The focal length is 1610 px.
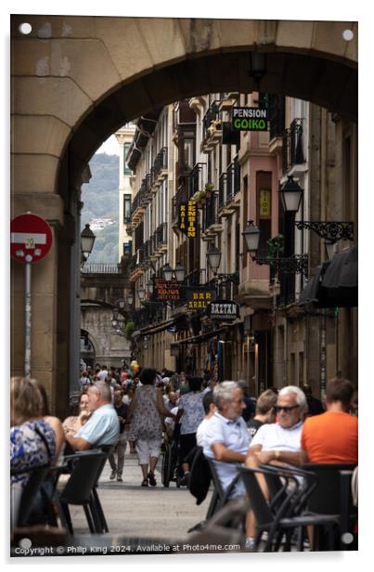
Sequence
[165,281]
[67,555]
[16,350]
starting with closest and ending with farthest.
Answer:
[67,555] < [16,350] < [165,281]

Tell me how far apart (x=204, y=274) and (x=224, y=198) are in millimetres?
7605

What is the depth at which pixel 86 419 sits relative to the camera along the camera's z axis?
1698 centimetres

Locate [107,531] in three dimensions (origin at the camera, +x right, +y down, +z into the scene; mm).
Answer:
(-724, 2228, 14625)

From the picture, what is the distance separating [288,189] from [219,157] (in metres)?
28.0

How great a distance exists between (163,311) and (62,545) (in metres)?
57.4

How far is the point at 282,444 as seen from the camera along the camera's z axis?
12.8 m

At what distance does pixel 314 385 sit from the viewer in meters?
27.2

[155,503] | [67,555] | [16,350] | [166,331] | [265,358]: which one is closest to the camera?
[67,555]

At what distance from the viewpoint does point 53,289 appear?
47.5 feet

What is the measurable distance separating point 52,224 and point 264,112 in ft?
33.2

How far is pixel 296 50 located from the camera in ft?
48.2

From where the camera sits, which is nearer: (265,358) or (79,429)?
(79,429)

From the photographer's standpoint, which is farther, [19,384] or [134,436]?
[134,436]

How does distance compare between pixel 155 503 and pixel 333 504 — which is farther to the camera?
pixel 155 503

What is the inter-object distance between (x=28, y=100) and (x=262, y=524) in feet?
15.3

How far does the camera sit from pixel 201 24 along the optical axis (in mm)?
14438

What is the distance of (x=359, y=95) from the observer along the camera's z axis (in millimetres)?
12906

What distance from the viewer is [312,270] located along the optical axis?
28.3 meters

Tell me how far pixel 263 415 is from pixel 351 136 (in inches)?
343

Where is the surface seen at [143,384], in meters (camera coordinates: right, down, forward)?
(-0.60, 1.37, 22.34)

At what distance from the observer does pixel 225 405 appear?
13.4 meters

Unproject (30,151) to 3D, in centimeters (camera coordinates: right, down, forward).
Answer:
(-141, -120, 1448)
